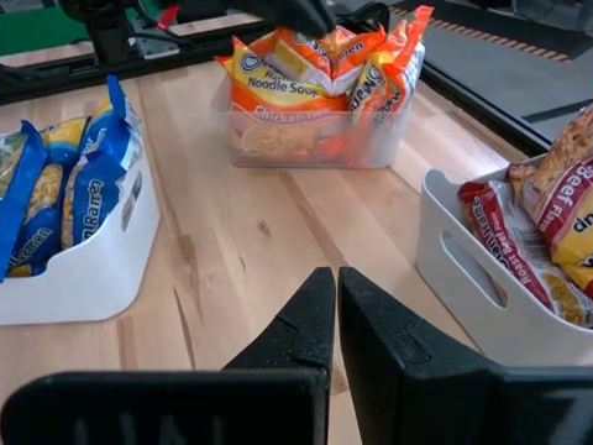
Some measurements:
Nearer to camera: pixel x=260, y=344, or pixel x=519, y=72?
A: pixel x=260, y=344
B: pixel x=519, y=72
A
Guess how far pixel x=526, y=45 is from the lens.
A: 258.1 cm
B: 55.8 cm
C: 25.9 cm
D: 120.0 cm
A
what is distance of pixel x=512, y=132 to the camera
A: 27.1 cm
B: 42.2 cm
B
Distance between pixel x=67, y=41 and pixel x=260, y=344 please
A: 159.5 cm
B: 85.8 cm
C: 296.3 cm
A
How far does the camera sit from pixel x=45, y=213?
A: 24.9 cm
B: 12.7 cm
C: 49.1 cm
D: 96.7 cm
A
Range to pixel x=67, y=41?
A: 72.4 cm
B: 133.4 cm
B
